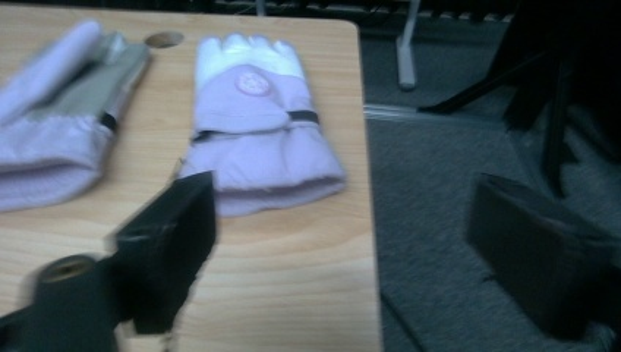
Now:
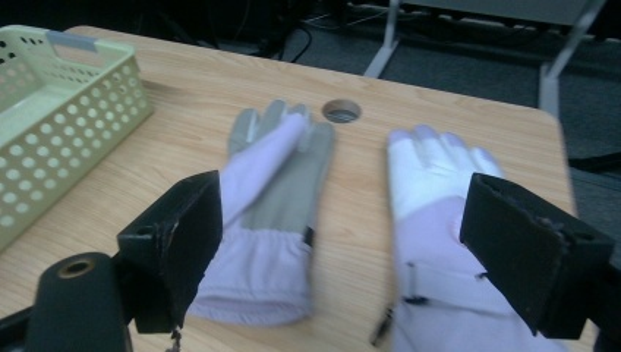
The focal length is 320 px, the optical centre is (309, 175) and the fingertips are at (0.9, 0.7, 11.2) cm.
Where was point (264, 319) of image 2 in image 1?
[49, 192]
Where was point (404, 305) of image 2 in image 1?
[193, 146]
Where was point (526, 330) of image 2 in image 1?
[294, 137]
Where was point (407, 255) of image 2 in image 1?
[200, 112]
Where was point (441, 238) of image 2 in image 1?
[230, 92]
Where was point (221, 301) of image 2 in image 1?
out of view
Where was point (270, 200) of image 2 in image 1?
[63, 99]
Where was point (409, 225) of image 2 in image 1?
[204, 91]
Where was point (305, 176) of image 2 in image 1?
[106, 78]
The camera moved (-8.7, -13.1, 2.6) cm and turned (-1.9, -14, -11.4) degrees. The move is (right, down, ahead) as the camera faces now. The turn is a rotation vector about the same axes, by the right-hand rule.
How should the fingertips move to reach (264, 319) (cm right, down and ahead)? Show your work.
Same point in image 1: (49, 192)
Lens distortion: small
With the camera's turn undone = (49, 192) rotated by (1.9, 14, 11.4) degrees = (161, 142)
Disparity in y = 142 − 319 = -177 px
Pixels from centre = 142 − 175 = -33 px
Depth = (focal length × move down − pixels from centre × move ahead) / disparity = (320 × (-13.1) − (-33) × 2.6) / (-177) = (-4192 − (-85.8)) / (-177) = -4106.2 / (-177) = 23.2 cm
Right of the camera = (x − centre x) × depth / focal length = (264 − 309) × 23.2 / 320 = -3.3 cm
Down from the camera = (y − centre y) × depth / focal length = (319 − 175) × 23.2 / 320 = 10.4 cm
Offset = (right, down, depth) − fingertips = (-3.3, 10.4, 23.2) − (0.9, 0.7, 11.2) = (-4.2, 9.7, 12.0) cm
Would closing now pinch that exact spot? no
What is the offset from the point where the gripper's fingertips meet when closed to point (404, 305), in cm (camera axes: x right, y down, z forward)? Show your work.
Same point in image 1: (193, 146)
Lens distortion: small
With the camera's turn undone = (193, 146) rotated by (1.9, 14, 11.4) degrees = (283, 123)
Disparity in y = 123 − 305 = -182 px
Pixels from centre = 123 − 175 = -52 px
Depth = (focal length × move down − pixels from centre × move ahead) / disparity = (320 × (-13.1) − (-52) × 2.6) / (-182) = (-4192 − (-135.2)) / (-182) = -4056.8 / (-182) = 22.3 cm
Right of the camera = (x − centre x) × depth / focal length = (404 − 309) × 22.3 / 320 = 6.6 cm
Down from the camera = (y − centre y) × depth / focal length = (305 − 175) × 22.3 / 320 = 9.1 cm
Offset = (right, down, depth) − fingertips = (6.6, 9.1, 22.3) − (0.9, 0.7, 11.2) = (5.7, 8.4, 11.1) cm
Would closing now pinch that exact spot? no
